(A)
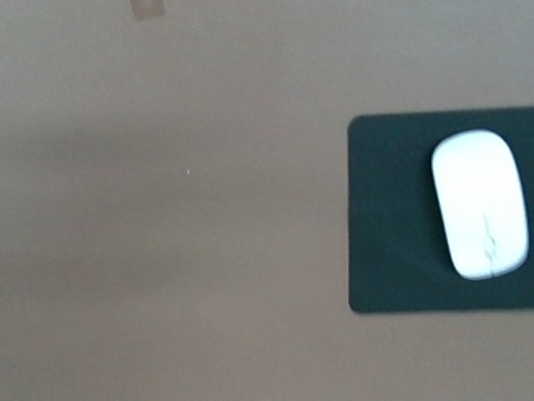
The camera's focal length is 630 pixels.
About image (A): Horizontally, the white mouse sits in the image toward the right.
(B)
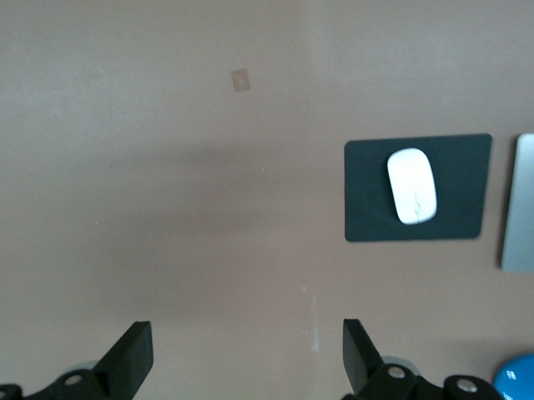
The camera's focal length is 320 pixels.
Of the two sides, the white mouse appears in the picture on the right.
